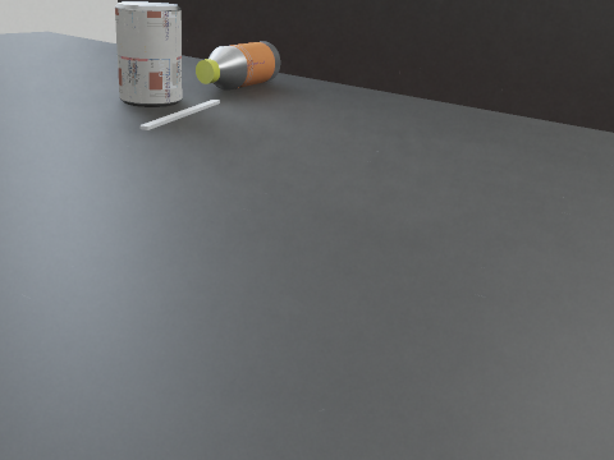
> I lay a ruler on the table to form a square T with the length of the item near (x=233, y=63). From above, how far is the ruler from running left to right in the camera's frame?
28 deg
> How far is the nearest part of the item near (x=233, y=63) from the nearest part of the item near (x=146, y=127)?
4.3 cm
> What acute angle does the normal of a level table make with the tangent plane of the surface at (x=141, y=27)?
0 deg
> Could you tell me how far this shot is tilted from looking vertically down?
66 deg
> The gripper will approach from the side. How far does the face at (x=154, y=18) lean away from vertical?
0 deg
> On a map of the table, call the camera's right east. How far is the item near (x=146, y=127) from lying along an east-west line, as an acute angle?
70 deg
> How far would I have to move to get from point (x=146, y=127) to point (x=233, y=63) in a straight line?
22.3 cm
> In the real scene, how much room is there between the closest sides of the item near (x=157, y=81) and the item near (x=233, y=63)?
4.2 cm
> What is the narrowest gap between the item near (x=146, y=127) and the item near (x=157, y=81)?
2.7 cm
